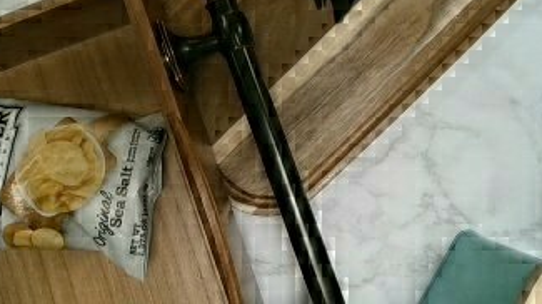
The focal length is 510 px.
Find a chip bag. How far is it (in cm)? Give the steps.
Pixel: (50, 186)
Endpoints: (40, 248), (59, 108)
Span in the image = sqrt((59 - 40)**2 + (248 - 108)**2) = 141 px
Actual span ~ 10.8 cm
Distance from the camera = focal length * actual span / span in the image = 510 * 10.8 / 141 = 39.1 cm
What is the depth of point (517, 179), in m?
0.42
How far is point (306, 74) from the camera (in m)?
0.44
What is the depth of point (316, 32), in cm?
43.7
